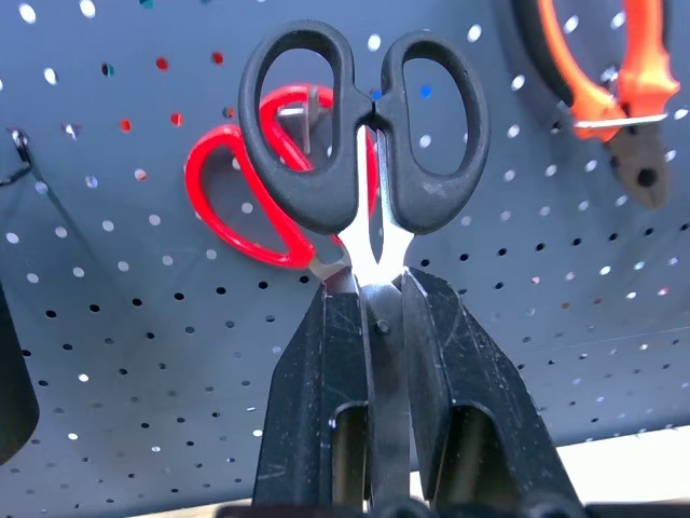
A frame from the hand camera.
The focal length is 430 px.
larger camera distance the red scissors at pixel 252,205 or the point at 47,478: point at 47,478
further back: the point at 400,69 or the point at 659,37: point at 659,37
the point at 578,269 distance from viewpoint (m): 0.268
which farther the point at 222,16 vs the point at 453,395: point at 222,16
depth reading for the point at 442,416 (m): 0.064
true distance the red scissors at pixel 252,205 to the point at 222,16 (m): 0.088
